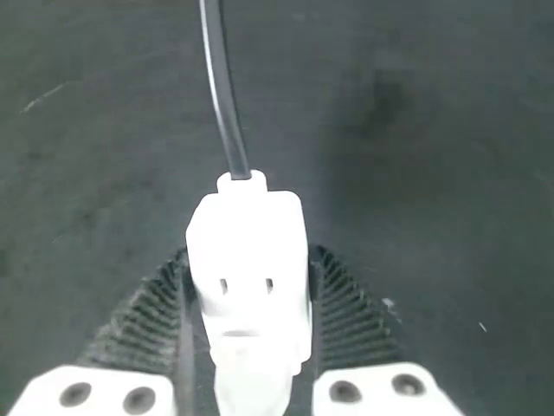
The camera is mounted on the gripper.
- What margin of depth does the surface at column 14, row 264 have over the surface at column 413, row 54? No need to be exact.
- 3 cm
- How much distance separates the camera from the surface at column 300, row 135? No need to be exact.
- 18 cm
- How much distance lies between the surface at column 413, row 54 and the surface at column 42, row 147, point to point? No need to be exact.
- 17 cm
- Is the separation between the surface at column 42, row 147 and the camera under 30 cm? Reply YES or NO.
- YES
